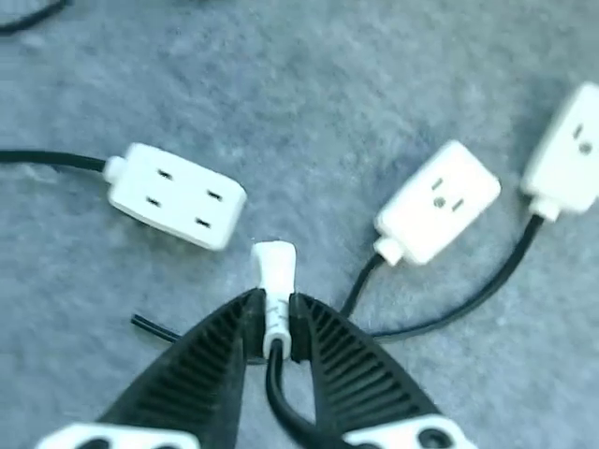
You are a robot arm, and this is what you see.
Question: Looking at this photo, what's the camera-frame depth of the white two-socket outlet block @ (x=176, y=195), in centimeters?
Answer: About 17.2 centimeters.

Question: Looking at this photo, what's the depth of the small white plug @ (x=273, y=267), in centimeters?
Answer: About 13.9 centimeters.

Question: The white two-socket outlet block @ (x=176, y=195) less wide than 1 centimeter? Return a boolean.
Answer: False

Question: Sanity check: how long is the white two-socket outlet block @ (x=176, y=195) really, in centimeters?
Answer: About 5.9 centimeters.

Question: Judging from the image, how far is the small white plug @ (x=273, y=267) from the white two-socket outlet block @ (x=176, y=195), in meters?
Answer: About 0.059 meters.

